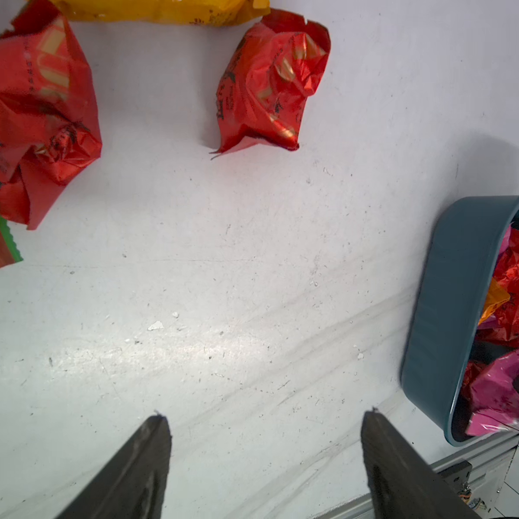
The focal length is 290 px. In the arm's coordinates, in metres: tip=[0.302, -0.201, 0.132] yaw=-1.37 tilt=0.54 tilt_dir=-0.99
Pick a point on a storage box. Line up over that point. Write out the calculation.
Storage box: pixel (457, 305)
Where the gripper would land: (168, 298)
Error right in the image ≈ 0.240 m
Error up in the image ≈ -0.037 m
Image right, in the arm's axes = (cos(yaw), sin(yaw)) = (cos(-1.37), sin(-1.37)) = (0.199, -0.980)
Image up, in the arm's axes = (-sin(yaw), cos(yaw)) = (0.980, 0.199)
Move = error right × image right + error up × image up = 0.240 × (0.199, -0.980) + (-0.037) × (0.980, 0.199) = (0.012, -0.243) m
Goal = tip + move = (0.302, -0.201) + (0.012, -0.243) = (0.314, -0.444) m
Length of the move = √(0.012² + (-0.243)²) = 0.243 m
Lined up to begin with (within 0.02 m)? 0.243 ≥ 0.02, so no
